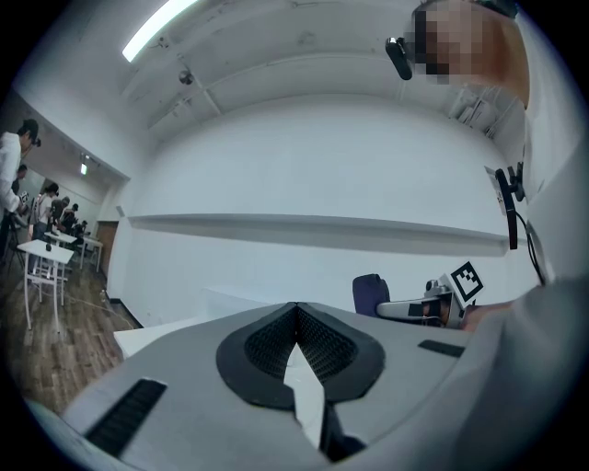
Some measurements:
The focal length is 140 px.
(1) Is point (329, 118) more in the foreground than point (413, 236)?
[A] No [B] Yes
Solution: [A]
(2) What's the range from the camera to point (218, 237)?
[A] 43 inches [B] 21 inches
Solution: [A]
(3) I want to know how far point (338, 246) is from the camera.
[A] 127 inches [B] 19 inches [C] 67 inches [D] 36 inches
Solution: [D]
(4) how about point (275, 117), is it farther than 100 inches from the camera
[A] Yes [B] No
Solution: [B]
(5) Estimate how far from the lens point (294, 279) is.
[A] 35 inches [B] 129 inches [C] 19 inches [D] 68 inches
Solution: [A]
